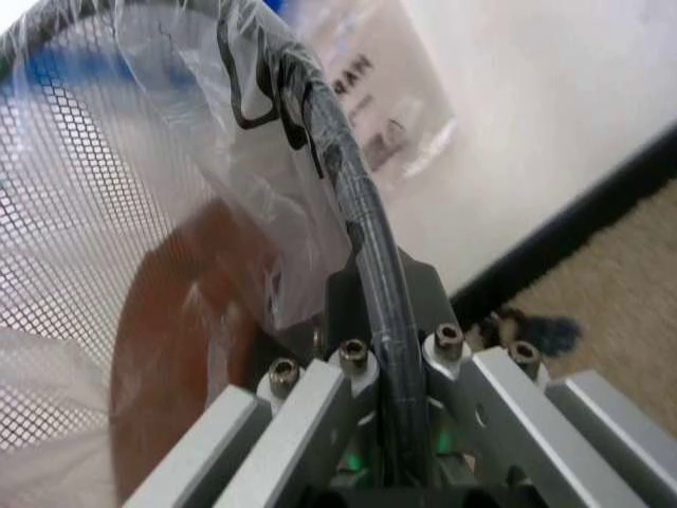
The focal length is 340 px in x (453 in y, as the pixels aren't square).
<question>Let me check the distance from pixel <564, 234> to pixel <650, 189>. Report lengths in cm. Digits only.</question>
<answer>9.8</answer>
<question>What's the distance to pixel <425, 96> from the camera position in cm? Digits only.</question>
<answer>36.3</answer>
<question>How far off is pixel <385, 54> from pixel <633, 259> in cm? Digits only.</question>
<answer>32.4</answer>
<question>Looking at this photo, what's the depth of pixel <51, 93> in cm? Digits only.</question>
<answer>14.2</answer>
